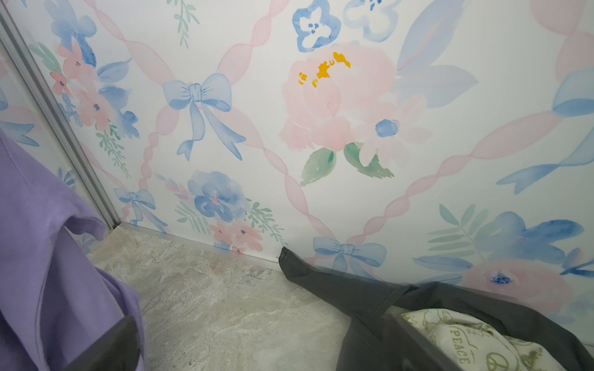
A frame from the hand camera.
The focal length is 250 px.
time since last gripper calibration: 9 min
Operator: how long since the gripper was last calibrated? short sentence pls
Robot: The gripper was last calibrated 9 minutes ago.
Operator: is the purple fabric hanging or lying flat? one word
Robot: Hanging
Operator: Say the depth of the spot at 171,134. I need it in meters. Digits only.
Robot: 0.499
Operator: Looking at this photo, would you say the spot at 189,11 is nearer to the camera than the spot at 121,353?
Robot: no
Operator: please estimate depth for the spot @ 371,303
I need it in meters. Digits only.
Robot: 0.498
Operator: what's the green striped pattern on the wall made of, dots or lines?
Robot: Not striped, it's floral with ribbons and bows
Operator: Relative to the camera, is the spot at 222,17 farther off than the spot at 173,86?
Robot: no
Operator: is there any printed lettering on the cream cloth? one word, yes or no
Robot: Yes
